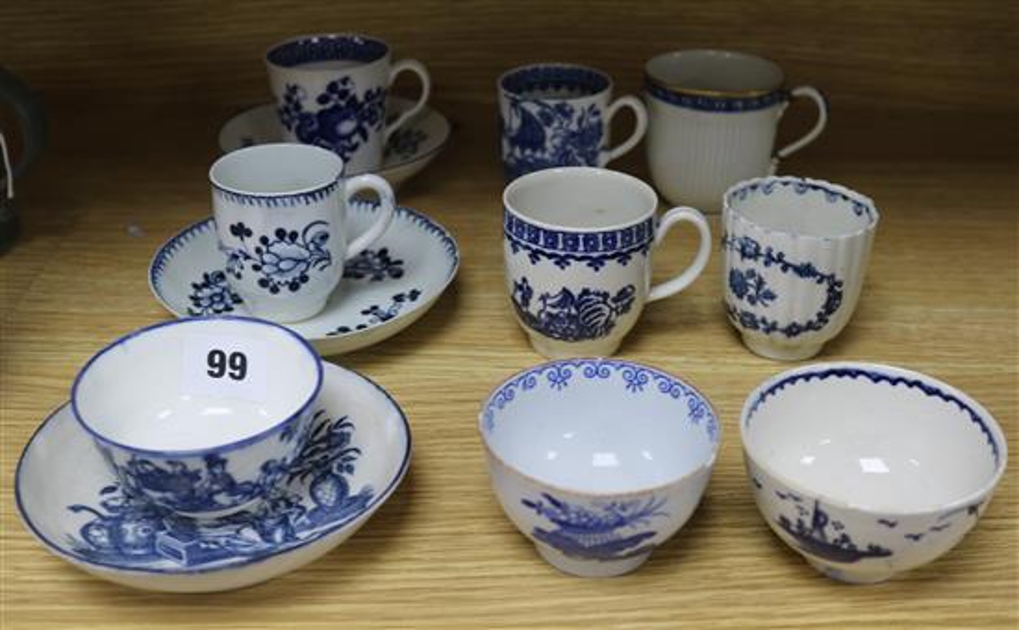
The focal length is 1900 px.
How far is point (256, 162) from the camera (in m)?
0.711
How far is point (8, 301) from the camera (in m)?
0.728
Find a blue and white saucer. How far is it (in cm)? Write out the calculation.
Position in the image: (234, 541)
Opposite edges: (30, 530), (408, 464)
Size in pixels = sqrt((408 - 30)^2 + (530 - 464)^2) = 384 px
Physical size ≈ 12.1 cm
Distance = focal length * physical size / size in pixels = 1900 * 12.1 / 384 = 59.9 cm
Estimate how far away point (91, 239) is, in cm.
77.3
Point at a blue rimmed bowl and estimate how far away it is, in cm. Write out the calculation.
Position in the image: (869, 466)
Opposite edges: (743, 445), (995, 484)
Size in pixels = sqrt((995 - 743)^2 + (484 - 445)^2) = 255 px
Physical size ≈ 8.4 cm
Distance = focal length * physical size / size in pixels = 1900 * 8.4 / 255 = 62.6 cm
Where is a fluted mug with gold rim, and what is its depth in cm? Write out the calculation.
Position in the image: (717, 123)
Opposite edges: (649, 158), (806, 86)
Size in pixels = sqrt((806 - 649)^2 + (158 - 86)^2) = 173 px
Physical size ≈ 7.1 cm
Distance = focal length * physical size / size in pixels = 1900 * 7.1 / 173 = 78.0 cm
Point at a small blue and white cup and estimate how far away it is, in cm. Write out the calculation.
Position in the image: (201, 410)
Opposite edges: (80, 423), (315, 399)
Size in pixels = sqrt((315 - 80)^2 + (423 - 399)^2) = 236 px
Physical size ≈ 7.8 cm
Distance = focal length * physical size / size in pixels = 1900 * 7.8 / 236 = 62.8 cm
